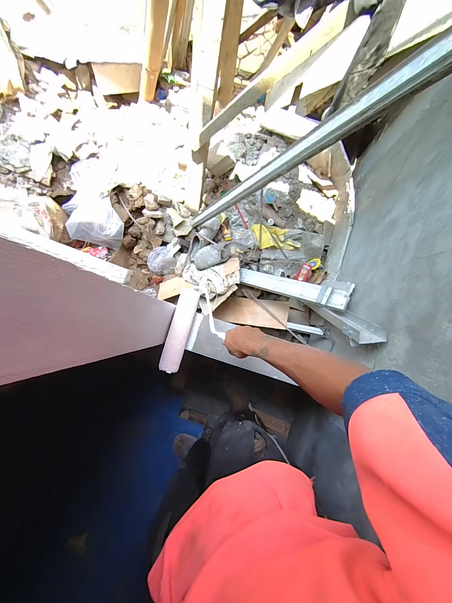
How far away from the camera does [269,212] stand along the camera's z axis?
4.241ft

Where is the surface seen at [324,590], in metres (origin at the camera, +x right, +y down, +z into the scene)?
(0.068, 0.200, 0.172)

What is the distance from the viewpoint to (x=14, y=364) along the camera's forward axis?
8.20 inches

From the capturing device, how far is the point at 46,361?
24.6 centimetres

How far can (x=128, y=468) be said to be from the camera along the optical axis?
1267 millimetres

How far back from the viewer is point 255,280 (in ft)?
4.04

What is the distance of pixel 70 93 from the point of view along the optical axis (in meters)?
1.43

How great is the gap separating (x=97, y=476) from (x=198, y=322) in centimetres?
112.2

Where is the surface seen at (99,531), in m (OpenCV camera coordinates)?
(-0.606, 1.103, 1.190)

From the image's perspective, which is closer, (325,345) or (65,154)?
(325,345)

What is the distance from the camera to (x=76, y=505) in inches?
48.43

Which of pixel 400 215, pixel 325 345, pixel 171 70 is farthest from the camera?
pixel 171 70

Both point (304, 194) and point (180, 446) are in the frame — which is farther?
point (304, 194)

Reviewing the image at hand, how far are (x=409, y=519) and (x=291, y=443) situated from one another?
1.16 meters

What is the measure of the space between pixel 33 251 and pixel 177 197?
1.31 meters

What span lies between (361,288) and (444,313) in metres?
0.43

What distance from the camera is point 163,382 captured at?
1.27 m

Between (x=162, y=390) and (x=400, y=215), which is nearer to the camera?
(x=400, y=215)

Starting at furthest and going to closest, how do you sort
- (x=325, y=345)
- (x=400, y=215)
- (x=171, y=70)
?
(x=171, y=70)
(x=325, y=345)
(x=400, y=215)

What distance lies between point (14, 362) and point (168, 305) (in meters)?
0.47

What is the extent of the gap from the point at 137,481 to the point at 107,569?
0.38 metres

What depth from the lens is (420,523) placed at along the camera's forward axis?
0.14 metres

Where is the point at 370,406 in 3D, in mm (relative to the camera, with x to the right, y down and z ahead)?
(129, 93, 221)
